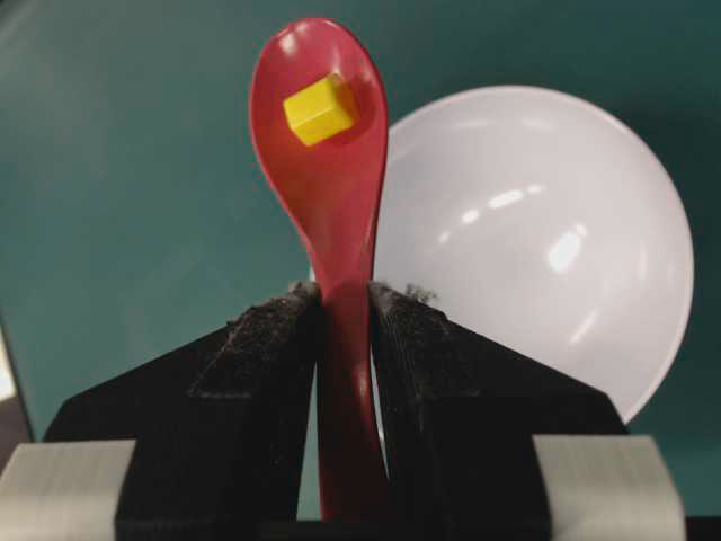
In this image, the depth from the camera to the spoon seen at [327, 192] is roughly 6.8 inches.
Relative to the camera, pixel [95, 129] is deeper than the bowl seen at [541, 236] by 7.3 inches.
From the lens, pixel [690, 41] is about 12.8 inches away.
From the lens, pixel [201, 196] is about 17.6 inches away.
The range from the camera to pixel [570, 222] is 12.4 inches.
